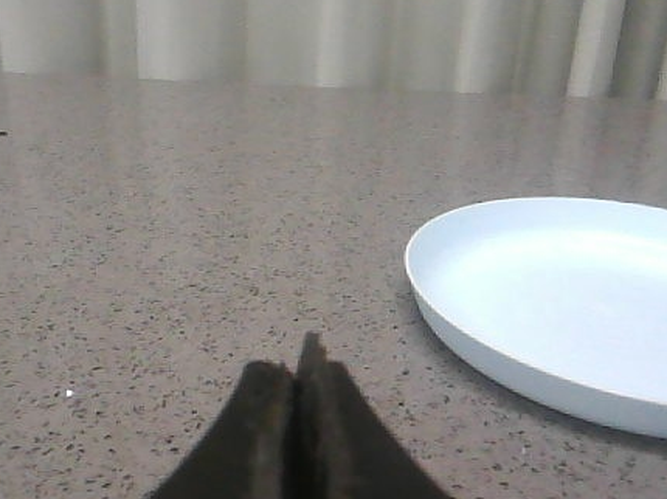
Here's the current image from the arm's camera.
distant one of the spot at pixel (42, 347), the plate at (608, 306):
the plate at (608, 306)
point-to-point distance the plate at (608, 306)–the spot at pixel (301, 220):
6.4 inches
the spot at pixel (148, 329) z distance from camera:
11.8 inches
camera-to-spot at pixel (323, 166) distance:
19.9 inches
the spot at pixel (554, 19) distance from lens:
28.7 inches
